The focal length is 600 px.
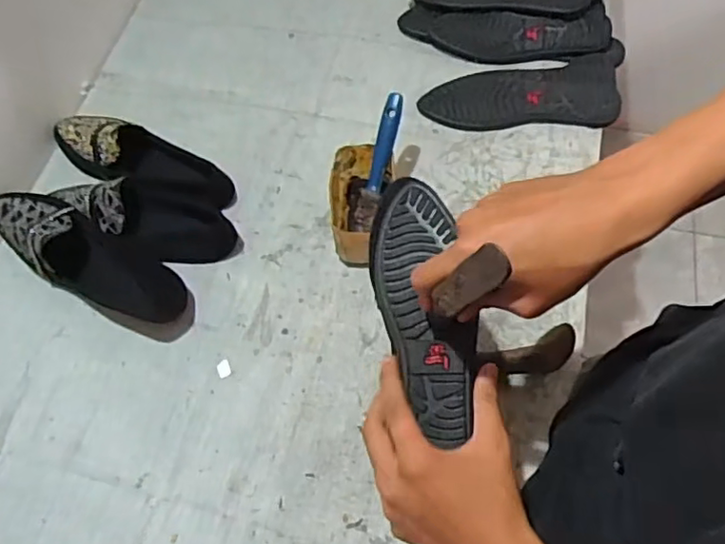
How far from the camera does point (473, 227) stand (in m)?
0.385

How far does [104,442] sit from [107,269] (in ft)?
0.617

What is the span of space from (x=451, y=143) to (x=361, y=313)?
0.834ft

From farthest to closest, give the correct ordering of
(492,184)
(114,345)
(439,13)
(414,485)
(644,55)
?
(644,55) > (439,13) > (492,184) > (114,345) > (414,485)

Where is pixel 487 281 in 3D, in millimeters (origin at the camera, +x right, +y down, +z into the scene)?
(72, 6, 347)

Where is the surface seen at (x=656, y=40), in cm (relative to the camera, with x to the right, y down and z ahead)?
(68.9, -54.2, 141.2)

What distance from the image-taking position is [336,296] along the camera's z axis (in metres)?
0.673

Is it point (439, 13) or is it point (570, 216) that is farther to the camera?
point (439, 13)

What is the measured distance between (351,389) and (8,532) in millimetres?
347

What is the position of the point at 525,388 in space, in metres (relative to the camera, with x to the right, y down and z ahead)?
(0.164, 0.117, 0.608)

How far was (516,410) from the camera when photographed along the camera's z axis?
0.600m

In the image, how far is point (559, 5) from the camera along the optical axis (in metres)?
0.798

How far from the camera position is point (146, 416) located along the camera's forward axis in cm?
61.2

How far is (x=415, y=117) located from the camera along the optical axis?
30.85 inches

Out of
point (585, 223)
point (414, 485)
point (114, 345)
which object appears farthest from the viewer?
point (114, 345)

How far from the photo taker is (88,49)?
0.834 meters

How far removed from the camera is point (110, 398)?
0.619 m

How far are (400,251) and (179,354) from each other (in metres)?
0.298

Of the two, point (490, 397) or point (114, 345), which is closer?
point (490, 397)

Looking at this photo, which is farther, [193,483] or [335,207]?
[335,207]

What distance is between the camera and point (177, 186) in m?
0.708

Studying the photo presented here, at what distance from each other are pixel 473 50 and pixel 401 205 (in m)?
0.429

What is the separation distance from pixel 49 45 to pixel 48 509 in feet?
1.898
